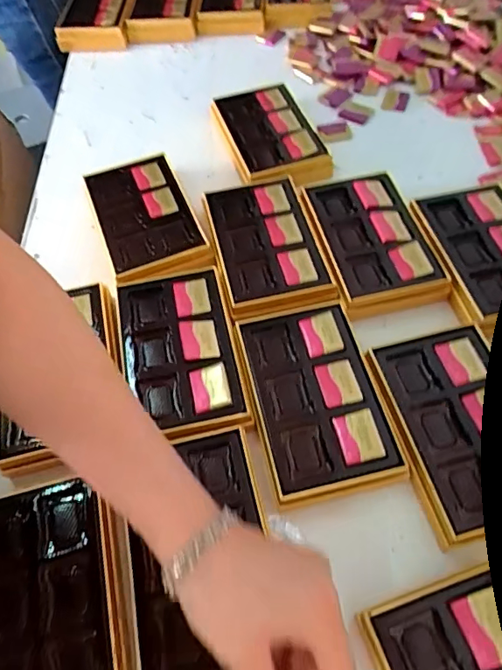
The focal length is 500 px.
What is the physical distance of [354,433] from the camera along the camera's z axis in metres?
0.392

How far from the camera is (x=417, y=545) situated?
37.4 cm

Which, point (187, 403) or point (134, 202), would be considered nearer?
point (187, 403)

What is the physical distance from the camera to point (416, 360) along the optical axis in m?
0.426

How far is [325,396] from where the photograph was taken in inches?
16.09

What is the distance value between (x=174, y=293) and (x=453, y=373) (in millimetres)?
261

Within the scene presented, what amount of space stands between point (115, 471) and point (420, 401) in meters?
0.256

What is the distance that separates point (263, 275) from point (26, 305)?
0.261 meters

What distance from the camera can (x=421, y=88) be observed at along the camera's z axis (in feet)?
2.250

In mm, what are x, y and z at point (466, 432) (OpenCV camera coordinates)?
(171, 78, 394)

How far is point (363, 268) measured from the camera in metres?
0.494

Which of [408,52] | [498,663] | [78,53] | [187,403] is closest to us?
[498,663]

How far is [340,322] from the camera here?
17.86 inches

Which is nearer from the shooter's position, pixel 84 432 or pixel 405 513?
pixel 84 432

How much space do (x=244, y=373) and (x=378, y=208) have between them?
236mm

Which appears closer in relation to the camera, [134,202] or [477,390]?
[477,390]

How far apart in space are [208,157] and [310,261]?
228 mm

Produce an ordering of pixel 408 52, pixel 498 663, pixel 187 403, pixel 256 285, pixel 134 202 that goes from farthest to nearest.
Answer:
1. pixel 408 52
2. pixel 134 202
3. pixel 256 285
4. pixel 187 403
5. pixel 498 663

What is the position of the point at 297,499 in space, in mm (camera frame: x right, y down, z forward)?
(35, 124, 374)

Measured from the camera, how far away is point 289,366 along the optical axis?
431mm

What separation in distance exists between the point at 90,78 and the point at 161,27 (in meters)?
0.140

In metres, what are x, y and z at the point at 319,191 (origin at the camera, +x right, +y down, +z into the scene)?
(0.076, -0.159, 0.549)

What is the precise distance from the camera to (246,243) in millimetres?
515
